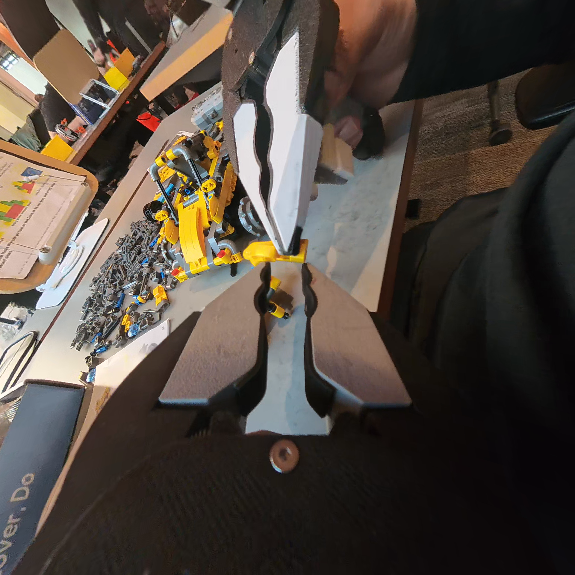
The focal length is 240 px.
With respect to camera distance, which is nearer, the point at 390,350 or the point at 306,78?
the point at 390,350

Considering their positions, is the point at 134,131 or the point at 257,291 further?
the point at 134,131

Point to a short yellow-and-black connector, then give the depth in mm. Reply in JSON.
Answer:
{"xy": [277, 312], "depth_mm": 179}

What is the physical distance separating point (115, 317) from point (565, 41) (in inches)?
19.93

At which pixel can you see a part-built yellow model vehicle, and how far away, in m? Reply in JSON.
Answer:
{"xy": [193, 211], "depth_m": 0.237}

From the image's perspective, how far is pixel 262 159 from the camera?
14.1 cm

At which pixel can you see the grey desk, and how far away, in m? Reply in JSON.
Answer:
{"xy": [342, 224], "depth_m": 0.201}

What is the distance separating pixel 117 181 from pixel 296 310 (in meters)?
2.896

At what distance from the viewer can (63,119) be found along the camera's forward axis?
1.699 meters

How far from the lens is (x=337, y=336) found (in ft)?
0.275

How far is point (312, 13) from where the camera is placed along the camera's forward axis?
106 mm

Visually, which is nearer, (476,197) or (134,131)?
(476,197)

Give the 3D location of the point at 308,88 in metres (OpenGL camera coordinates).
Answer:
(0.009, 0.089, -0.108)

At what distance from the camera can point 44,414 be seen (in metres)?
0.253

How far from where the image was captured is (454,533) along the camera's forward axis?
40mm

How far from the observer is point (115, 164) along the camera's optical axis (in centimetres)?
206.3

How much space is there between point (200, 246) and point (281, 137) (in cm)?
13.8

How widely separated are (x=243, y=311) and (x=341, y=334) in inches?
1.50

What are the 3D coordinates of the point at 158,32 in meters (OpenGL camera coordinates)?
(-0.990, 1.961, -1.853)

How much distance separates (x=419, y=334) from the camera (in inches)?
7.99
